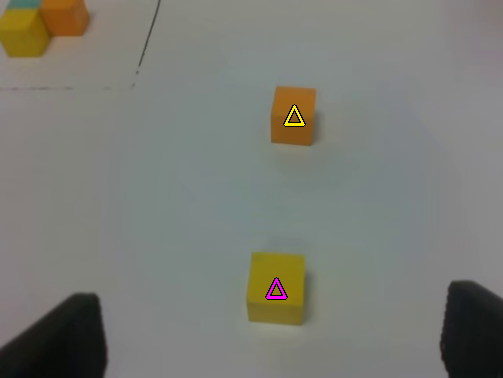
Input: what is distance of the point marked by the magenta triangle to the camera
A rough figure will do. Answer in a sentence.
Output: Seen from the camera, the point marked by the magenta triangle lies at a depth of 29 centimeters.
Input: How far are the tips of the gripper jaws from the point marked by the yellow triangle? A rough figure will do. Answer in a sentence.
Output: The separation between the fingertips and the point marked by the yellow triangle measures 27 centimeters.
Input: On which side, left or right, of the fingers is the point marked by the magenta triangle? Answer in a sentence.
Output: The point marked by the magenta triangle is positioned to the gripper's right.
